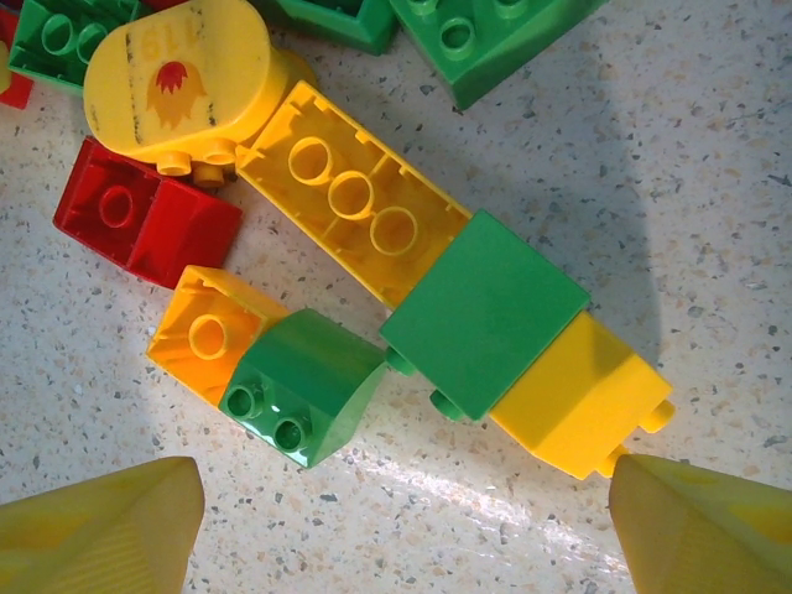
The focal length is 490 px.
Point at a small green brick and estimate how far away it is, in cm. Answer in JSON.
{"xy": [303, 384], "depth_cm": 12.7}
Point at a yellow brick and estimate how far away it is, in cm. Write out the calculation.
Location: (589, 390)
Edge pixels: (539, 458), (635, 353)
Span in the image = sqrt((635 - 539)**2 + (458 - 353)**2) = 142 px
Physical span ~ 3.1 cm
Distance = focal length * physical span / span in the image = 490 * 3.1 / 142 = 10.7 cm
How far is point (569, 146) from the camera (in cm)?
13.5
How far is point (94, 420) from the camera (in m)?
0.180
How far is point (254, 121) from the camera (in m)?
0.132
